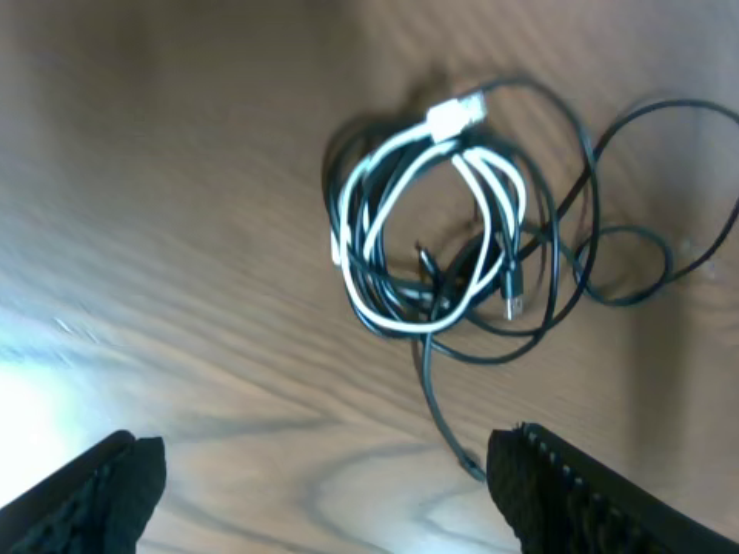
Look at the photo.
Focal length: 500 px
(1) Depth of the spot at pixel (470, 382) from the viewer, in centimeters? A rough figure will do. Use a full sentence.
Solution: The range from the camera to the spot at pixel (470, 382) is 33 centimeters.
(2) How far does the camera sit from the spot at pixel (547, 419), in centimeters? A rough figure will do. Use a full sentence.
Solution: From the viewpoint of this photo, the spot at pixel (547, 419) is 39 centimeters away.
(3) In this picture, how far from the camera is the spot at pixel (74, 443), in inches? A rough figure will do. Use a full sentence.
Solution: Looking through the camera, the spot at pixel (74, 443) is about 8 inches away.
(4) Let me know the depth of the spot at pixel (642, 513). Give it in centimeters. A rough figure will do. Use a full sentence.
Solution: The spot at pixel (642, 513) appears at a camera distance of 7 centimeters.
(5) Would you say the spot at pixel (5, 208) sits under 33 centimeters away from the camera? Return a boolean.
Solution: True
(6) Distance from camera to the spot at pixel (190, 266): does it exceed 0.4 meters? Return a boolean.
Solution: False
